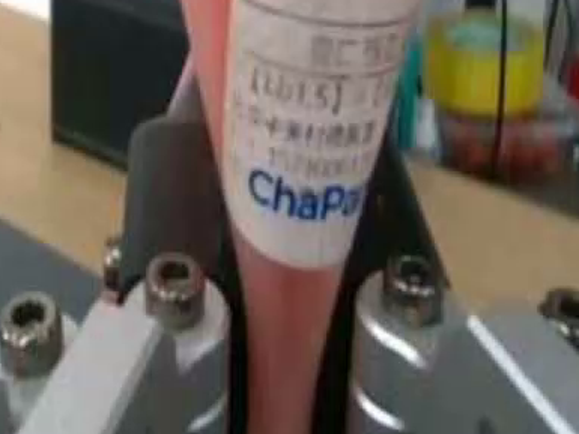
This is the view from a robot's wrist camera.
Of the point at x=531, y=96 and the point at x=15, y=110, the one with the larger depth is the point at x=531, y=96.
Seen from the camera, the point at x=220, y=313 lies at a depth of 100 millimetres.
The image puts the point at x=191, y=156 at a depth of 120 millimetres.
